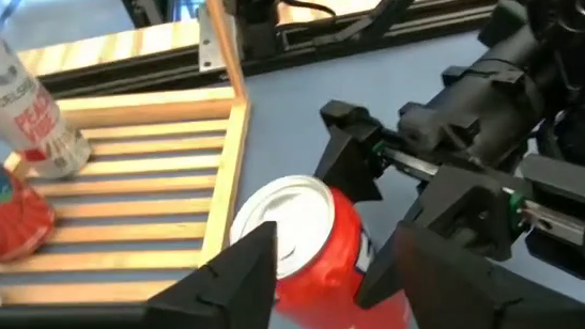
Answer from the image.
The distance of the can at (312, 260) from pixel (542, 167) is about 0.105 m.
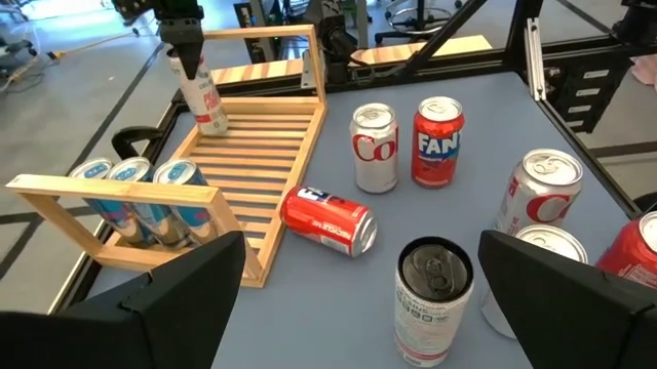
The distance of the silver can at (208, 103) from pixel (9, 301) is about 1.616 m.
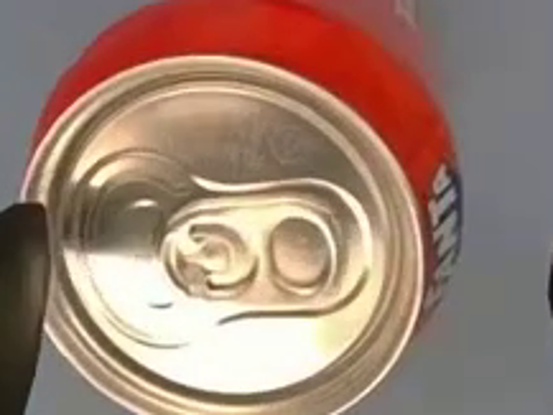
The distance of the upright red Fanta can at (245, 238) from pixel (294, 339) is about 0.017 m.
